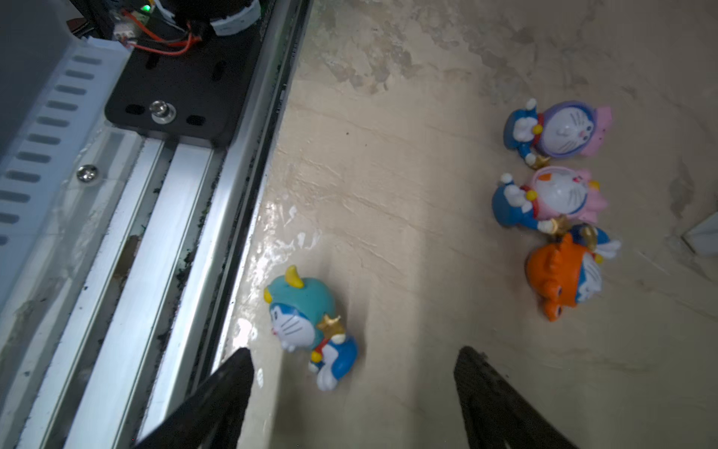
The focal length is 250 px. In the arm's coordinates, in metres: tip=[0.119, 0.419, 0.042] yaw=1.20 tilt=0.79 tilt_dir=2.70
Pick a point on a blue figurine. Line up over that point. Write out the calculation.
Blue figurine: at (307, 326)
Going straight down, the gripper lands at: (350, 358)
Error right in the image ≈ -0.018 m
Error up in the image ≈ 0.012 m
Image right, in the arm's axes = (cos(yaw), sin(yaw)) = (cos(1.20), sin(1.20)) = (0.362, 0.932)
Image up, in the arm's axes = (-sin(yaw), cos(yaw)) = (-0.932, 0.362)
Move = error right × image right + error up × image up = -0.018 × (0.362, 0.932) + 0.012 × (-0.932, 0.362) = (-0.018, -0.012) m
New position = tip + move = (0.119, 0.419) + (-0.018, -0.012) = (0.101, 0.407) m
Distance to move = √((-0.018)² + (-0.012)²) = 0.022 m
Lined up before the move (within 0.02 m)? 0.022 ≥ 0.02, so no
